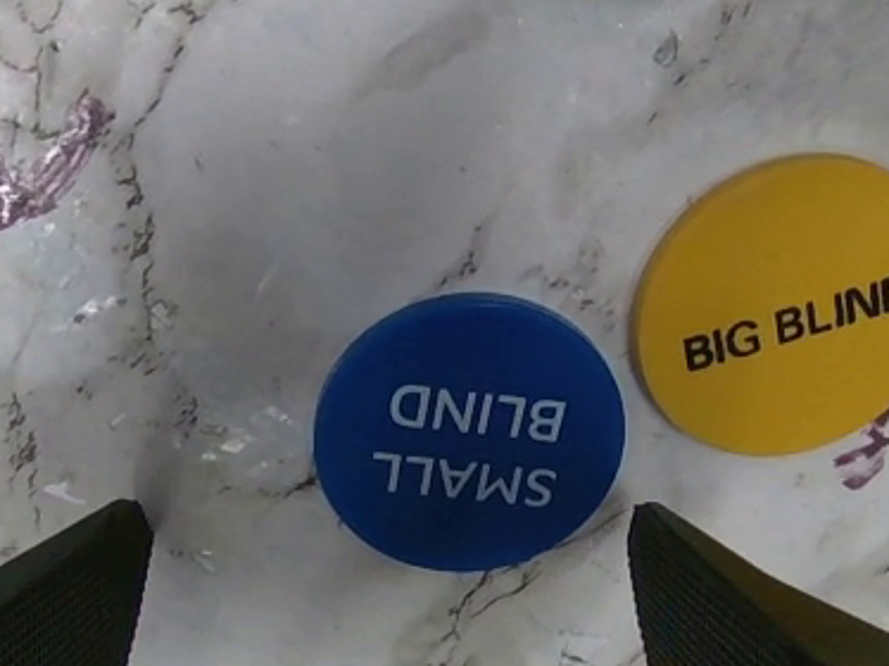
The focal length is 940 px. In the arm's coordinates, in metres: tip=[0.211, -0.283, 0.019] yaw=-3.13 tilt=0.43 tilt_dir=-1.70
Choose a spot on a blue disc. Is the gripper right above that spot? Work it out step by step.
Blue disc: pixel (471, 419)
Going straight down, the gripper lands at: (386, 518)
Gap right in the image ~ 0.013 m
Gap up in the image ~ 0.018 m
Image right, in the arm's axes = (cos(yaw), sin(yaw)) = (cos(-3.13), sin(-3.13)) = (-1.000, -0.012)
Image up, in the arm's axes = (-sin(yaw), cos(yaw)) = (0.012, -1.000)
Move = gap right * image right + gap up * image up = 0.013 * (-1.000, -0.012) + 0.018 * (0.012, -1.000) = (-0.013, -0.018) m
Target = tip + move = (0.211, -0.283) + (-0.013, -0.018) = (0.198, -0.301) m
Distance to move = sqrt((-0.013)**2 + (-0.018)**2) = 0.022 m
Lined up (within 0.02 m)? 0.022 >= 0.02, so no
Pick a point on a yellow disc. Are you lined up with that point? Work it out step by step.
Yellow disc: pixel (797, 293)
Going straight down, the gripper lands at: (386, 518)
Gap right in the image ~ 0.061 m
Gap up in the image ~ 0.037 m
Image right, in the arm's axes = (cos(yaw), sin(yaw)) = (cos(-3.13), sin(-3.13)) = (-1.000, -0.012)
Image up, in the arm's axes = (-sin(yaw), cos(yaw)) = (0.012, -1.000)
Move = gap right * image right + gap up * image up = 0.061 * (-1.000, -0.012) + 0.037 * (0.012, -1.000) = (-0.061, -0.038) m
Target = tip + move = (0.211, -0.283) + (-0.061, -0.038) = (0.150, -0.321) m
Distance to move = sqrt((-0.061)**2 + (-0.038)**2) = 0.072 m
Lined up (within 0.02 m)? 0.072 >= 0.02, so no
